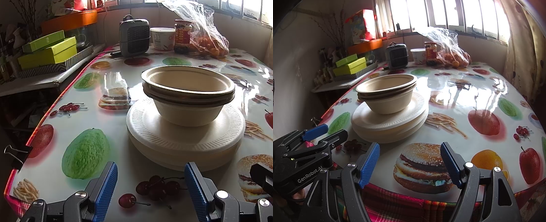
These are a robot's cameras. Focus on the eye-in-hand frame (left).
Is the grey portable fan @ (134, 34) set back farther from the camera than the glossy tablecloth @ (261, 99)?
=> Yes.
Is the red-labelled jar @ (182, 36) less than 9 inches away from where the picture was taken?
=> No.
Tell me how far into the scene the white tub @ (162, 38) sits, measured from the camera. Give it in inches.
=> 21 inches.
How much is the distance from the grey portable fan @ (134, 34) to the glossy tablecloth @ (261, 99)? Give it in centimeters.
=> That's roughly 43 centimeters.
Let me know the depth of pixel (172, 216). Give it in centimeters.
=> 12 centimeters from the camera.
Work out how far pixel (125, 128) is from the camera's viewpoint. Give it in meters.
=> I'd say 0.23 meters.
